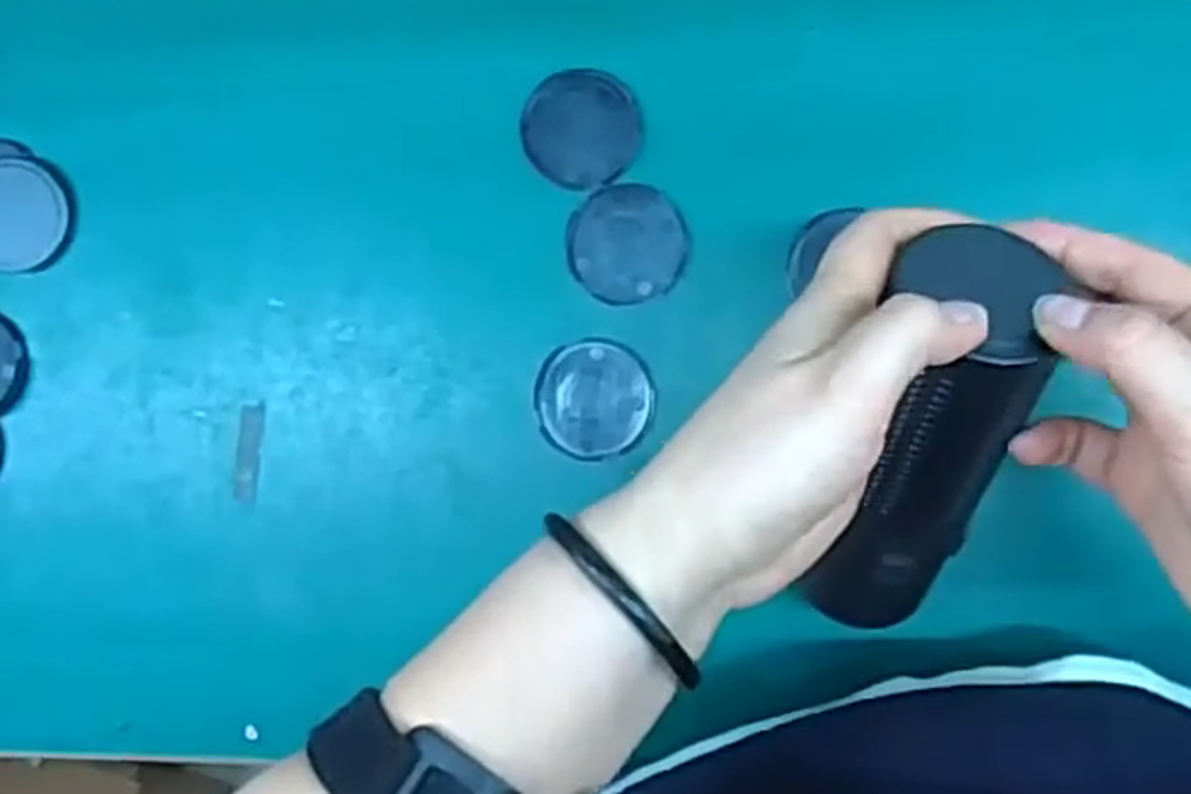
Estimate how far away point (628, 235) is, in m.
0.489
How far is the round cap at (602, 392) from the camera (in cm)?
49.5
